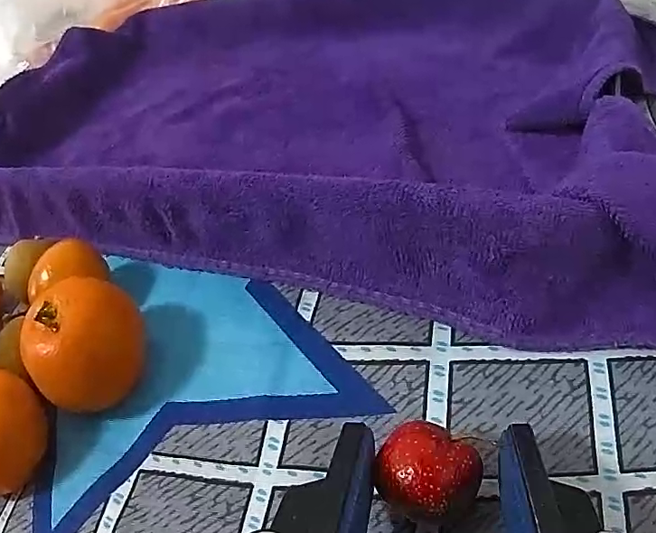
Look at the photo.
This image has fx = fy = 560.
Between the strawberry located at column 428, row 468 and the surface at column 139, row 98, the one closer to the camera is the strawberry located at column 428, row 468.
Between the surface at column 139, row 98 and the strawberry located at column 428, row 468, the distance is 11.8 in.
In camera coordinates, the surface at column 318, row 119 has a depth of 9.8 in.
